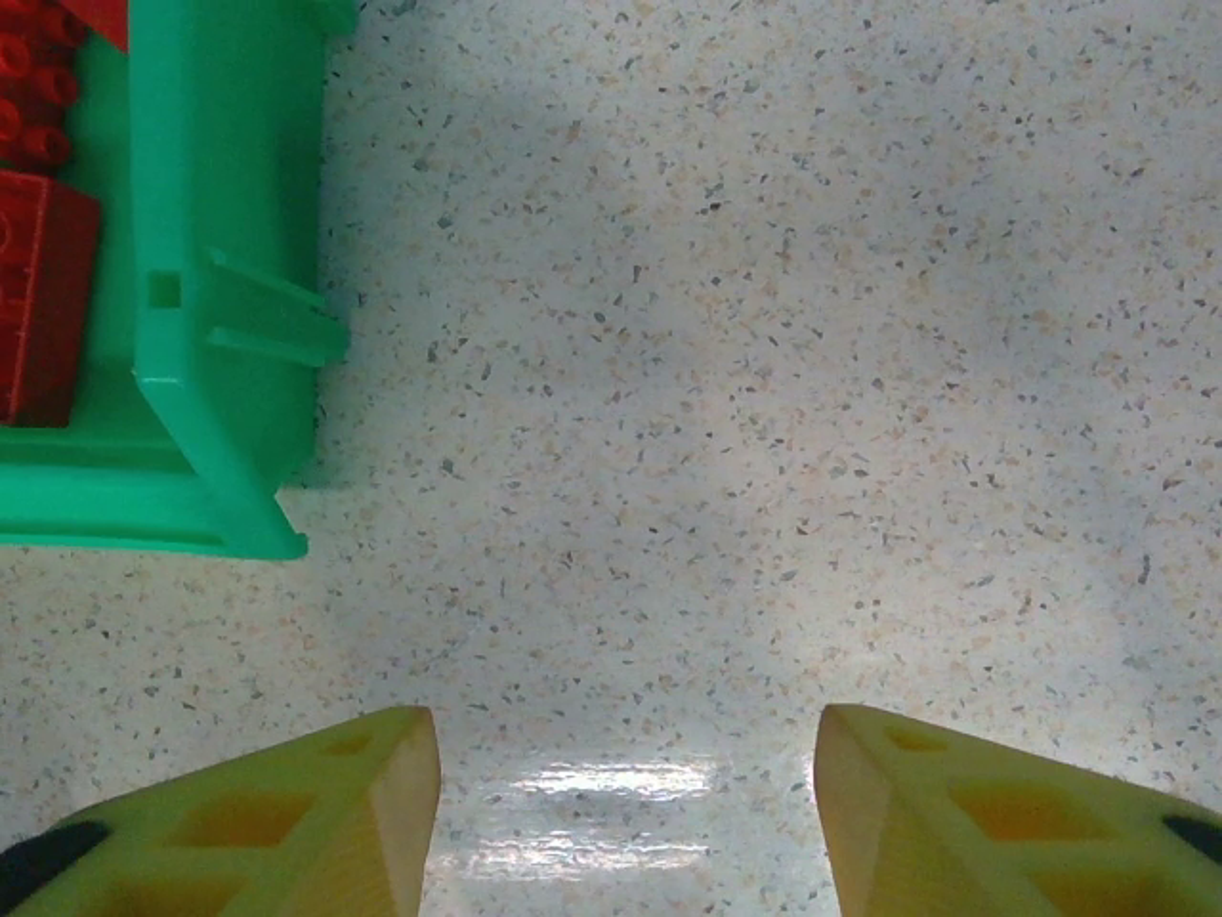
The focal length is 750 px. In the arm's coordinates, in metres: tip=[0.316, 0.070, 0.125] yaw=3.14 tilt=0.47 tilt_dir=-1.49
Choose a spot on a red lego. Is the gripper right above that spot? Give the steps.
Red lego: pixel (48, 220)
Where the gripper would land: (641, 596)
Gap right in the picture ~ -0.148 m
Gap up in the picture ~ 0.099 m
Picture right, in the arm's axes = (cos(yaw), sin(yaw)) = (cos(3.14), sin(3.14)) = (-1.000, 0.002)
Picture up, in the arm's axes = (-sin(yaw), cos(yaw)) = (-0.002, -1.000)
Move = gap right * picture right + gap up * picture up = -0.148 * (-1.000, 0.002) + 0.099 * (-0.002, -1.000) = (0.148, -0.099) m
Target = tip + move = (0.316, 0.070) + (0.148, -0.099) = (0.464, -0.029) m
Length of the move = sqrt(0.148**2 + (-0.099)**2) = 0.178 m
Lined up (within 0.02 m)? 0.178 >= 0.02, so no
